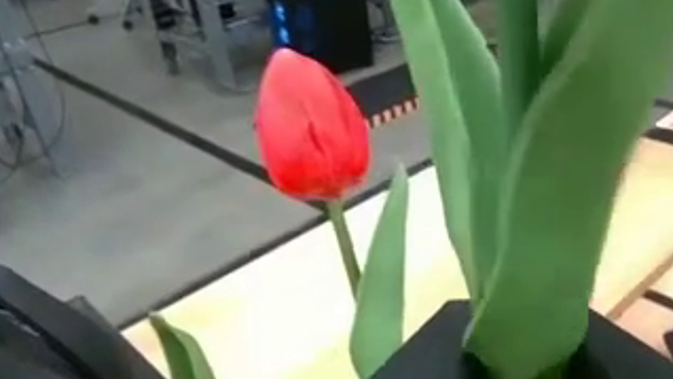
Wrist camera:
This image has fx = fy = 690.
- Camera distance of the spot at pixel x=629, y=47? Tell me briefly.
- 6.7 cm from the camera.
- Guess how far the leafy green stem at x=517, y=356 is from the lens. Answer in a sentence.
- The leafy green stem at x=517, y=356 sits about 8.7 cm away.
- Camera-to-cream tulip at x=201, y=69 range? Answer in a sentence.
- I can't tell, because I don't see any cream tulip.
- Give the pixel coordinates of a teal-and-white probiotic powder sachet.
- I can't find the teal-and-white probiotic powder sachet in this picture.
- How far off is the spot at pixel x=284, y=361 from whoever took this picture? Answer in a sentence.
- The camera is 35.6 cm from the spot at pixel x=284, y=361.
